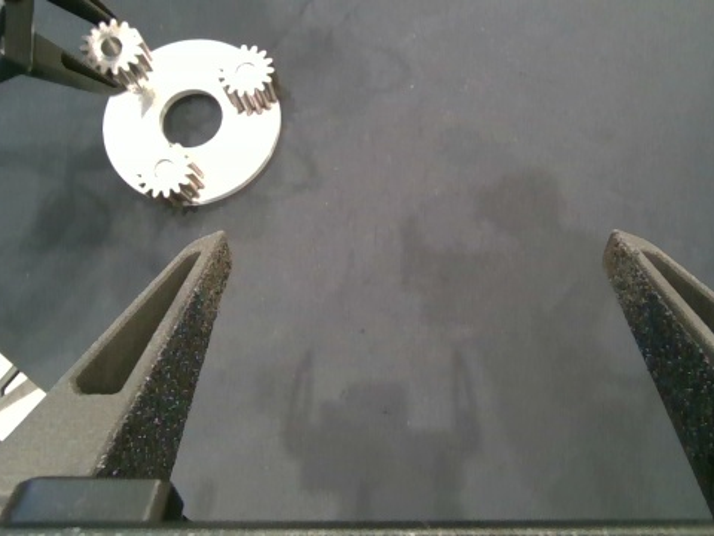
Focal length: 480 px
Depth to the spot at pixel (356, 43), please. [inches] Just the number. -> 15.5
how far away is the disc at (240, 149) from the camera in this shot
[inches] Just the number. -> 14.5
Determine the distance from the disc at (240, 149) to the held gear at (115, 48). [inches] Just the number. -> 4.0
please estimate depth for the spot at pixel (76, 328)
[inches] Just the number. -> 14.0
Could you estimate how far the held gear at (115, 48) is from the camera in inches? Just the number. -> 12.8
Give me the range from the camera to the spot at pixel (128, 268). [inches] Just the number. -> 14.3
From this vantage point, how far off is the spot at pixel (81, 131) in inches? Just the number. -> 15.3
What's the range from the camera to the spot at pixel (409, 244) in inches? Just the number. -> 14.1
